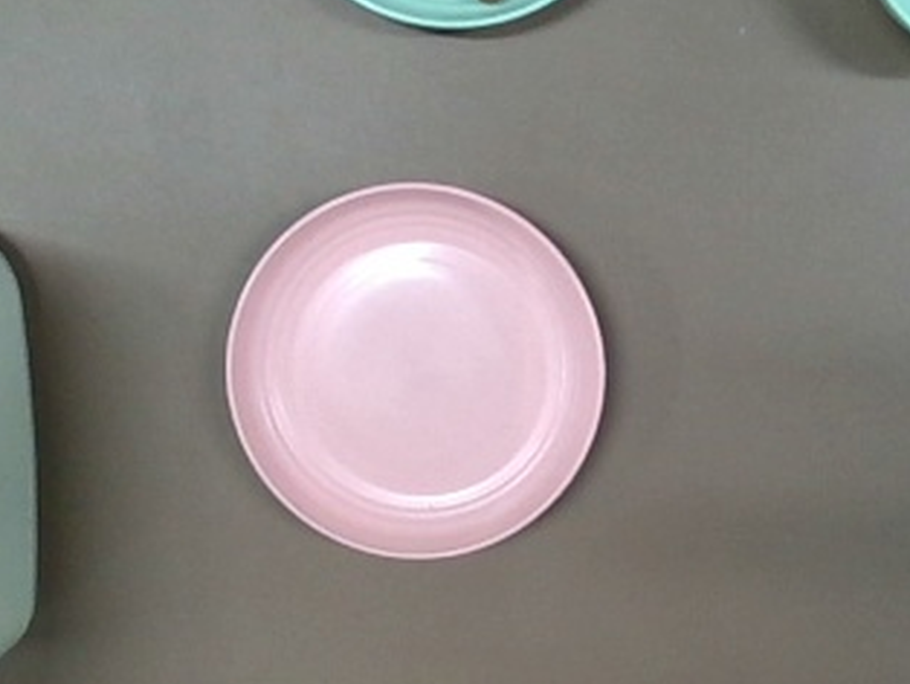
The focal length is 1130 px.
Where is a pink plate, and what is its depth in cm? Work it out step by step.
Position in the image: (415, 360)
Edge pixels: (281, 236), (550, 505)
Size in the image = √((550 - 281)² + (505 - 236)²) = 380 px
Real size ≈ 20.0 cm
Distance = focal length × real size / size in the image = 1130 × 20.0 / 380 = 59.5 cm
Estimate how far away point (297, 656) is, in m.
0.643
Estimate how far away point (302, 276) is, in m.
0.594
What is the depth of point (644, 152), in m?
0.579
